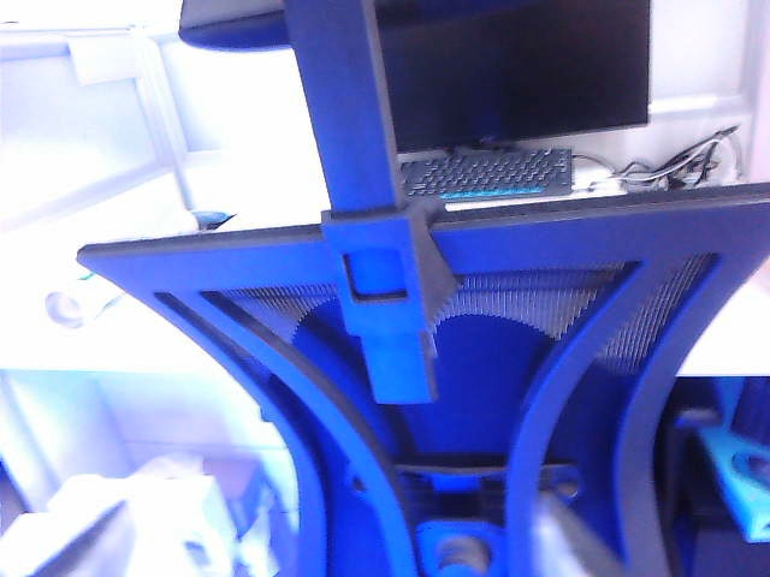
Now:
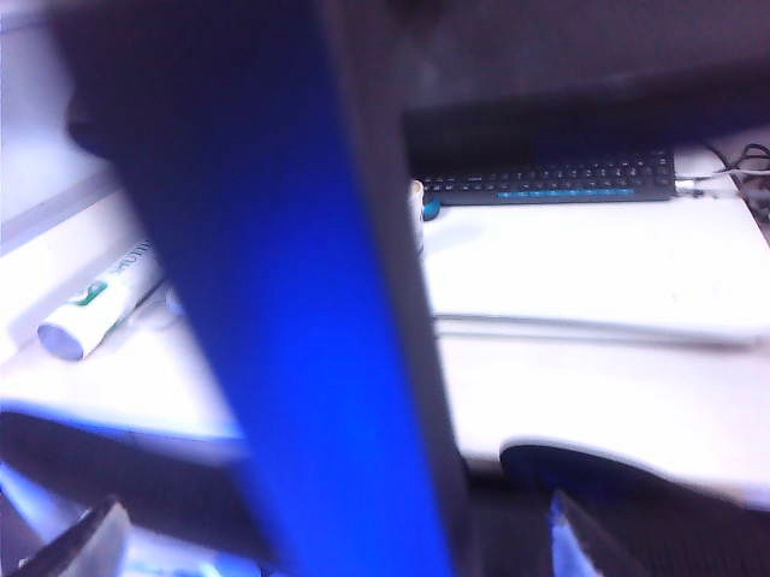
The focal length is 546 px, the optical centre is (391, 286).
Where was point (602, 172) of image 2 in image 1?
[518, 177]
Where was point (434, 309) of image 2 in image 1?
hidden
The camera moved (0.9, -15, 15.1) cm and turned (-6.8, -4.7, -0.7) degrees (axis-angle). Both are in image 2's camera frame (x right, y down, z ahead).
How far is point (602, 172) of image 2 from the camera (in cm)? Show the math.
In image 1: (518, 177)
Lens distortion: small
Corrected for the turn = (518, 177) rotated by (6.8, 4.7, 0.7) degrees = (573, 106)
Parallax in y = 106 - 172 = -66 px
Pixels from centre = 106 - 286 = -180 px
Depth = (focal length * move down - pixels from centre * move ahead) / parallax = (546 * (-15) - (-180) * 15.1) / (-66) = (-8190 - (-2718)) / (-66) = -5472 / (-66) = 82.9 cm
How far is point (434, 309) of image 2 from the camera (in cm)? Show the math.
In image 1: hidden, so can't triangulate
Depth ≈ 65.6 cm
